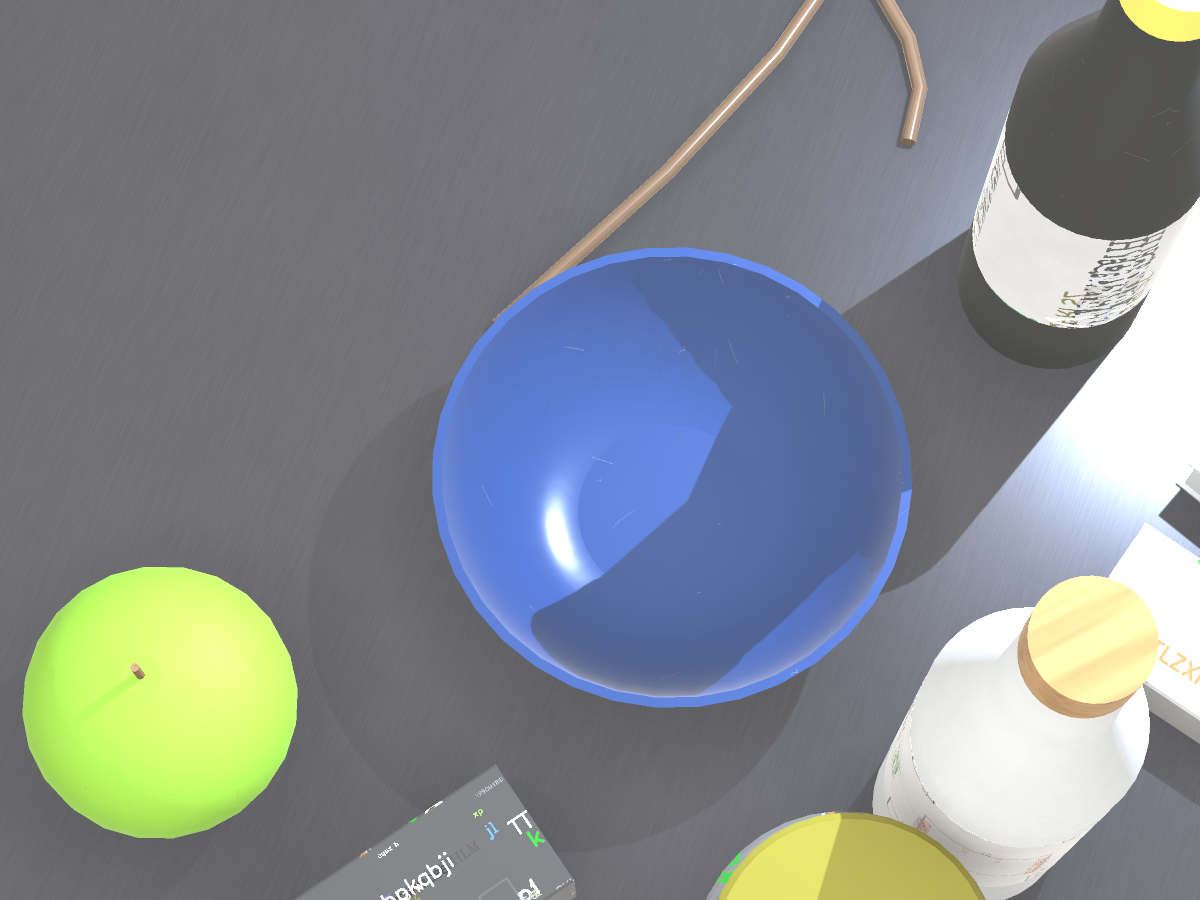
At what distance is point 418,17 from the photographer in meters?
0.934

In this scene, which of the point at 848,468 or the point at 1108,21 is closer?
the point at 1108,21

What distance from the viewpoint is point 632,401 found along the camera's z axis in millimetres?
889

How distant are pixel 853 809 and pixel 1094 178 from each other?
21.7cm

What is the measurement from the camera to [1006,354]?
0.895 metres

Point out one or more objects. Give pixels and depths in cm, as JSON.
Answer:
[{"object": "bottle", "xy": [1026, 732], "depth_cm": 67.5}]

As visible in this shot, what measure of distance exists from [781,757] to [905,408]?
121 mm

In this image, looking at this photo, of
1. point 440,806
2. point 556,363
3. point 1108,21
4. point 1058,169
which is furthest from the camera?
point 556,363

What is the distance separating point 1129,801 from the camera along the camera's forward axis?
85.6 cm

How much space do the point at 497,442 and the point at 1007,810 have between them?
230 mm

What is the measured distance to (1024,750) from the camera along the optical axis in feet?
2.247

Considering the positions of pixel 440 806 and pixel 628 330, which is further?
pixel 628 330

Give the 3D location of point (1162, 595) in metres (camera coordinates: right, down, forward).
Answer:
(0.172, 0.045, 0.850)

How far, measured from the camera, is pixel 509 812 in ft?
2.692

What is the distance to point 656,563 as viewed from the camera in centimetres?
87.4

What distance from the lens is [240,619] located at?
2.662 ft

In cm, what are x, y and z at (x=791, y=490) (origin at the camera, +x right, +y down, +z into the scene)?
(6.1, 1.3, 87.9)

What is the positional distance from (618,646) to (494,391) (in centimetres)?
8.8
